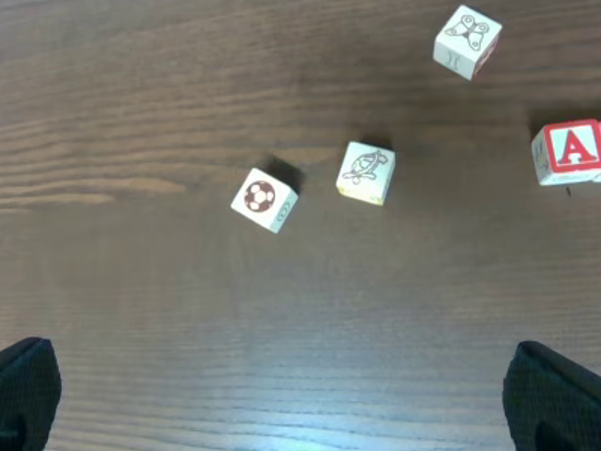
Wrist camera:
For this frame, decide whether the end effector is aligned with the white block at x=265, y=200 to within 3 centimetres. No
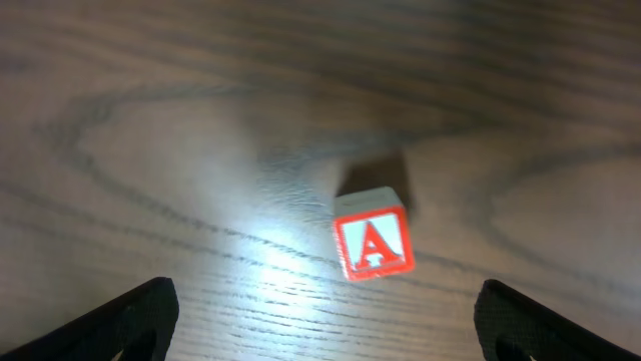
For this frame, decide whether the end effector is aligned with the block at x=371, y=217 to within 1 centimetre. No
